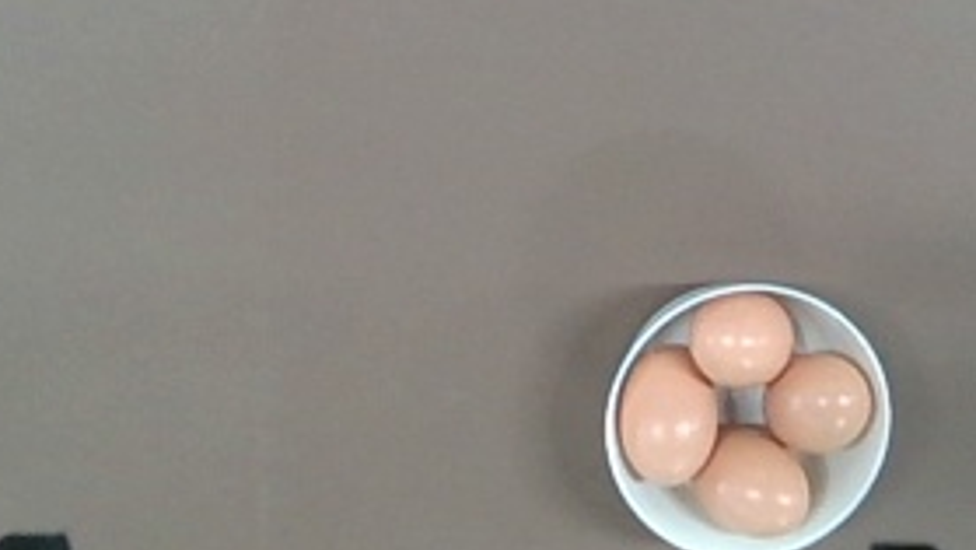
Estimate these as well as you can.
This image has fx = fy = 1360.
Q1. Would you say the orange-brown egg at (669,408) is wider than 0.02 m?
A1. Yep.

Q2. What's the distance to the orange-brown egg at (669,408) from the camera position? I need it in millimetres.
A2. 552 mm.

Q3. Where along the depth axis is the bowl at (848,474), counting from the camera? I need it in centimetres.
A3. 56.3 cm.

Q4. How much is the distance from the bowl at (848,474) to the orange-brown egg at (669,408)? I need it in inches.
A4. 3.2 in.

